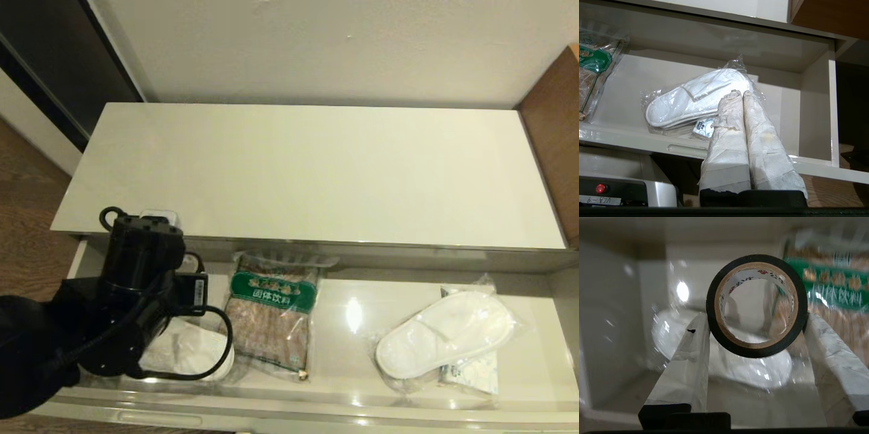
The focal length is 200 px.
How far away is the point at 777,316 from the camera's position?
0.34m

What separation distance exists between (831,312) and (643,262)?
374 millimetres

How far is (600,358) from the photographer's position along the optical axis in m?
0.33

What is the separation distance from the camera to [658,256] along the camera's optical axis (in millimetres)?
410

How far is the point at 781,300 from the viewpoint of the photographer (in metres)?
0.34

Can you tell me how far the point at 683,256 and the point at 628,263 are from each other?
10.9cm

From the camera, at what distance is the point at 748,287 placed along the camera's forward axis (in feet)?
1.26

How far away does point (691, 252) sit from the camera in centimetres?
39.3

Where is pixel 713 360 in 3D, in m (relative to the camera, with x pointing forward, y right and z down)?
(0.365, -0.018, 0.064)

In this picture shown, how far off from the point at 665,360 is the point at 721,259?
23.7 cm

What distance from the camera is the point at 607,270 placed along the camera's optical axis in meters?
0.36

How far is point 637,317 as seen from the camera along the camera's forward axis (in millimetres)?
426

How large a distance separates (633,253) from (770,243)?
0.27 m

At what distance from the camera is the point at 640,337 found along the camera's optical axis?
0.43 meters

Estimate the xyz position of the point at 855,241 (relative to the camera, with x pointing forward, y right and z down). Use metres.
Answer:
(0.256, 0.180, -0.115)

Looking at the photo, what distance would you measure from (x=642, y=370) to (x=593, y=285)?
18.4 centimetres

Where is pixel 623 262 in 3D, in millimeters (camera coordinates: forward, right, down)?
(392, -190, -120)

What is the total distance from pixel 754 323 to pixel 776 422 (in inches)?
7.25
